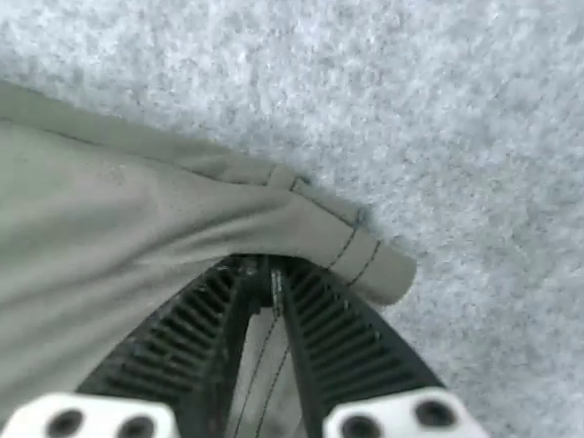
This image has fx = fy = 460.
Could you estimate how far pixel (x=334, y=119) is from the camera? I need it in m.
0.124 m, roughly.
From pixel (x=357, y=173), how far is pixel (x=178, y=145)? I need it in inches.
My estimate is 2.0 in.
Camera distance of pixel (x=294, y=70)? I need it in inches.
The camera is 4.7 in from pixel (x=294, y=70).
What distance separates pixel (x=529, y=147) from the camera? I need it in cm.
Somewhere near 12.6 cm.
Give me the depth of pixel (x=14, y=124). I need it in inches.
4.8 in or so.
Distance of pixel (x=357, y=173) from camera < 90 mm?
No.
